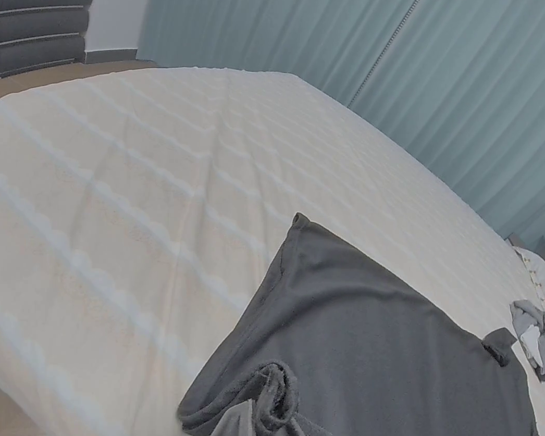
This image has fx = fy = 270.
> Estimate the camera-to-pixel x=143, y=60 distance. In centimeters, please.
200.1 cm
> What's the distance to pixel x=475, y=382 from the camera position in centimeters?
30.2 cm
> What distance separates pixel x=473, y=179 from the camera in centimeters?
144.1 cm
